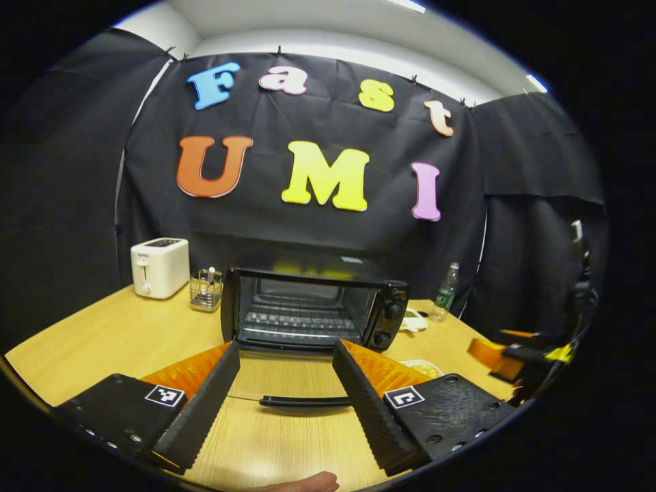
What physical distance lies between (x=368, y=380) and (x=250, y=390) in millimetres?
279

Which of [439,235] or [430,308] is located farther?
[439,235]

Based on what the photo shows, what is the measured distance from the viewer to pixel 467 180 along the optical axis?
2.968 feet

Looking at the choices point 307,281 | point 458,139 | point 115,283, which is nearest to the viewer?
point 307,281

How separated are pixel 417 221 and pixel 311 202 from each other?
0.466 meters

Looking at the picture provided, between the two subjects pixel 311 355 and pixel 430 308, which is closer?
pixel 311 355

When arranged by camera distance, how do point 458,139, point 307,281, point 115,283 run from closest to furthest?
1. point 307,281
2. point 115,283
3. point 458,139

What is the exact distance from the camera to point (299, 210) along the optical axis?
797 millimetres

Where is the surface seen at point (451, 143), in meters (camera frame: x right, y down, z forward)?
(0.646, -0.570, 0.856)

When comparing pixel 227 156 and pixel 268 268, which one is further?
pixel 227 156

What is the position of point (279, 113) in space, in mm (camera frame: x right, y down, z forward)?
(-172, -626, 736)

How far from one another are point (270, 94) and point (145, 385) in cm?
106.3

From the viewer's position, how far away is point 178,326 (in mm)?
364

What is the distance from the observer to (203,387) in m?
0.066

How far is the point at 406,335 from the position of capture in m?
0.491

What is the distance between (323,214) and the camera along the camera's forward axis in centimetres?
81.7

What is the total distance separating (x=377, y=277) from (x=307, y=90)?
3.058 feet

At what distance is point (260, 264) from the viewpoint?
0.373m

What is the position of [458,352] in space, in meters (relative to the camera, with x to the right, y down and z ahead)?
(0.342, 0.290, 0.411)

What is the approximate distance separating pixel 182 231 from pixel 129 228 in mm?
259

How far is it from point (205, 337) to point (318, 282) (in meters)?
0.277

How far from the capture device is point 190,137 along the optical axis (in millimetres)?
652

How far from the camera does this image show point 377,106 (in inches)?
32.88
